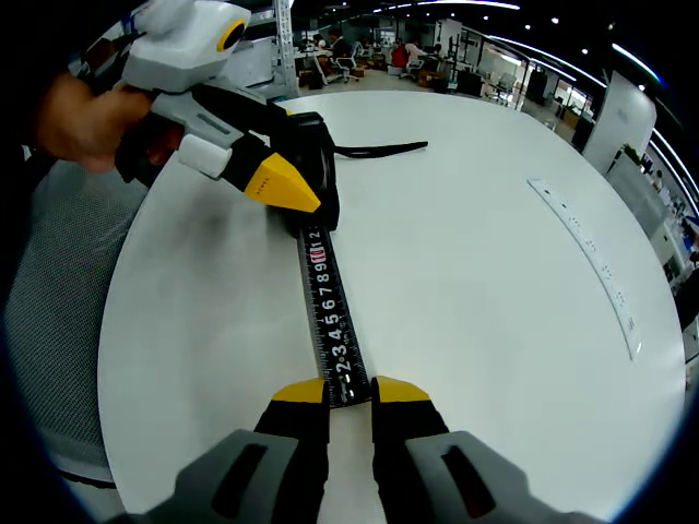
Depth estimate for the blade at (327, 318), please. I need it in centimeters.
Roughly 13.1 cm.
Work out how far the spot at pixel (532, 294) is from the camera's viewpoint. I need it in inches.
Roughly 6.0 in.
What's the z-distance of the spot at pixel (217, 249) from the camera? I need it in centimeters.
Roughly 18.0 cm.
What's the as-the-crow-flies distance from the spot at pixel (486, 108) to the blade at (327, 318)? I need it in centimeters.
Roughly 71.8 cm.
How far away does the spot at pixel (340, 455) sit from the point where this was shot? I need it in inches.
Roughly 3.9 in.
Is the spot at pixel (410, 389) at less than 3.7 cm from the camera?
Nope.
